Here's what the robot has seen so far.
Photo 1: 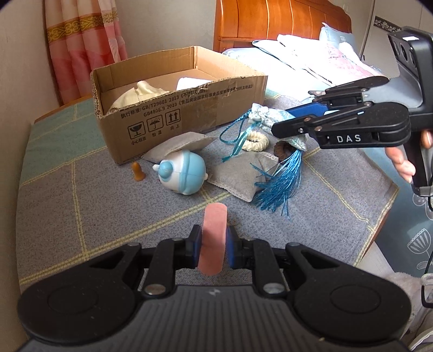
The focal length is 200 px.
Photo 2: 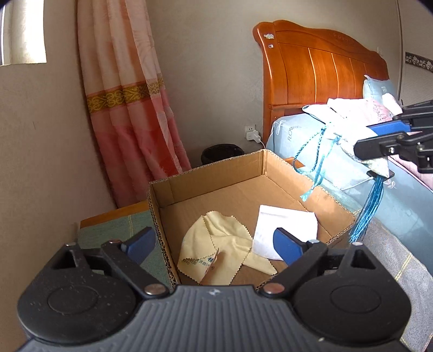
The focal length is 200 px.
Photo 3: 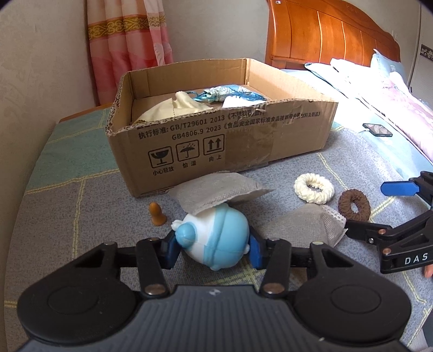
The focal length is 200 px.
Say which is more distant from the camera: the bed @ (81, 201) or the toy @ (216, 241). bed
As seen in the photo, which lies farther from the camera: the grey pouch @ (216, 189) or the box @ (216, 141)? box
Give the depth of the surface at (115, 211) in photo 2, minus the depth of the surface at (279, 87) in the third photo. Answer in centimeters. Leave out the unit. 8.1
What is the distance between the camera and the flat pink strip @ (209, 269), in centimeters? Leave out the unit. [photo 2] 25.3
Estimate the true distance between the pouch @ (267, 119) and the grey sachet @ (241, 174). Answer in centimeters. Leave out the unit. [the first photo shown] 6.7
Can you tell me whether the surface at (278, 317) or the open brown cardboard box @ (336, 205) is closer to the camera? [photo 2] surface at (278, 317)
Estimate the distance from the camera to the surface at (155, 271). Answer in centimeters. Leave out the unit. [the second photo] 27.4
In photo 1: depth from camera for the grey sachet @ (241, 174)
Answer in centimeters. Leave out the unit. 21.9
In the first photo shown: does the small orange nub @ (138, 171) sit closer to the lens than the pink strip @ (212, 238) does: Nope
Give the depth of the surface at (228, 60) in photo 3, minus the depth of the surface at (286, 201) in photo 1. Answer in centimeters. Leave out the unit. 13.9
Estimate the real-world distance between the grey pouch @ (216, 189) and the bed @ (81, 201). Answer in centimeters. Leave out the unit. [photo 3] 15.4
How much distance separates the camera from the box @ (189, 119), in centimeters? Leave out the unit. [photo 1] 26.0
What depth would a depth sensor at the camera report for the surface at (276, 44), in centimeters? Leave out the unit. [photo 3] 93.4
